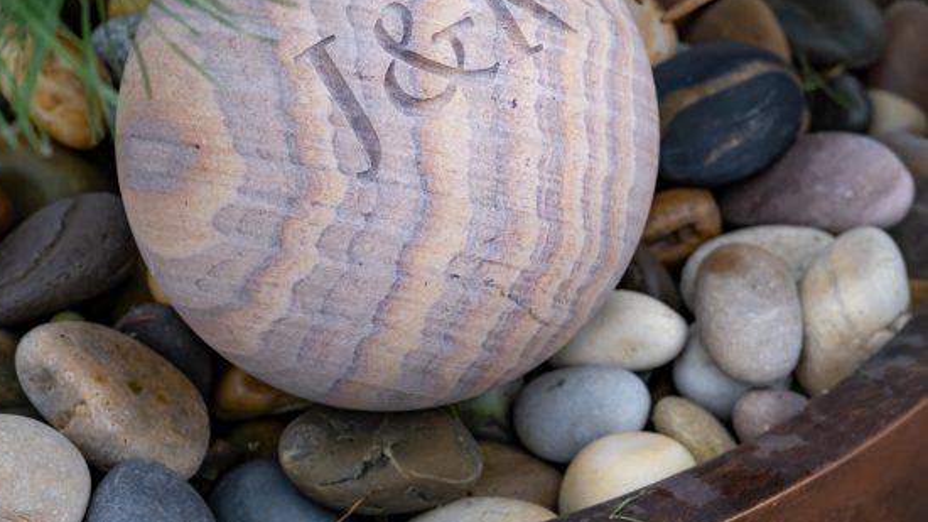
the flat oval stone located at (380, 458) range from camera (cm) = 75.2
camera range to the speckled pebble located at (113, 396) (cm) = 74.5
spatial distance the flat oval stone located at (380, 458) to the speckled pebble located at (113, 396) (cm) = 8.8
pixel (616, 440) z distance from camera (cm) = 77.7
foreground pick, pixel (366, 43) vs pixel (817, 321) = pixel (366, 43)
